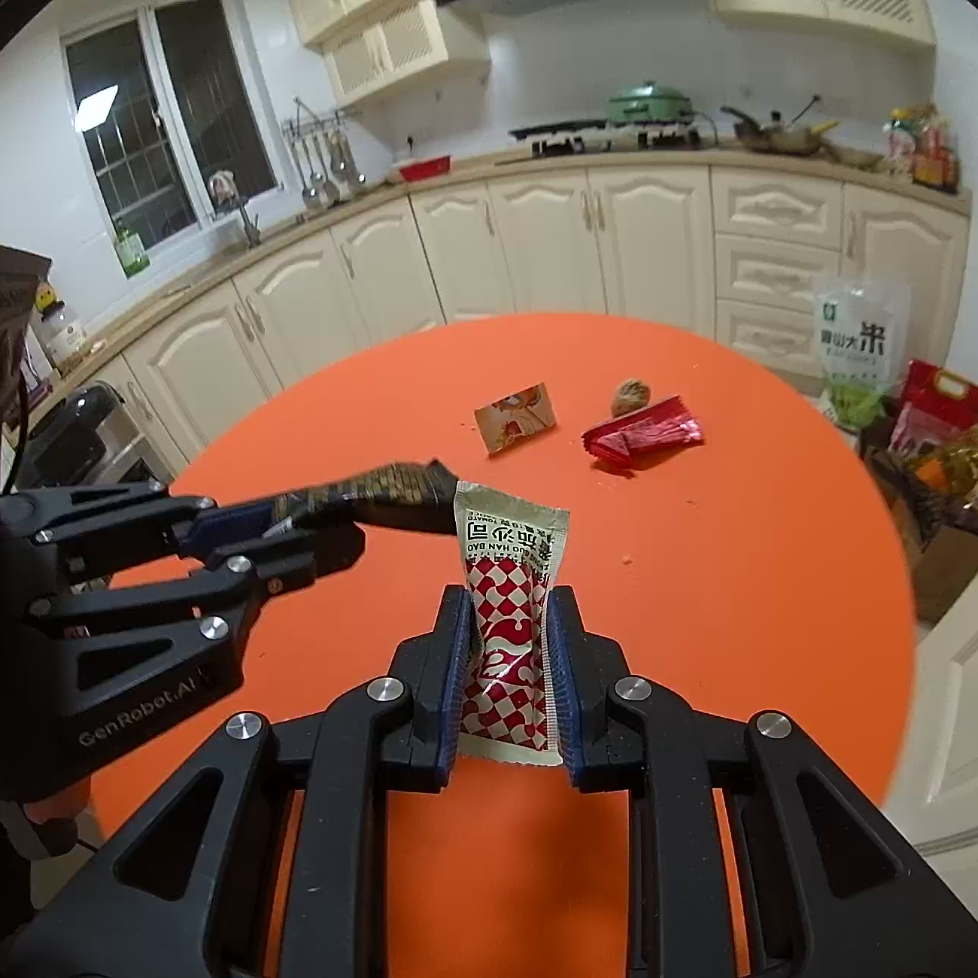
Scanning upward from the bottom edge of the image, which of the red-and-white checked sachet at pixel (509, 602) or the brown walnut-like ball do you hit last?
the brown walnut-like ball
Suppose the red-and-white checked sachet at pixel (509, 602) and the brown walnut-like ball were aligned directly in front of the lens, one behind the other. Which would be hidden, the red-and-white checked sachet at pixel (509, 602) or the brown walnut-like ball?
the brown walnut-like ball
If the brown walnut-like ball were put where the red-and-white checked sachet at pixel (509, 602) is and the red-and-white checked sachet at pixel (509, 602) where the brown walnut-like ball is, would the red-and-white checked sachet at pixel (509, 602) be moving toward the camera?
no
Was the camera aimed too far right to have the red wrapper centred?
no
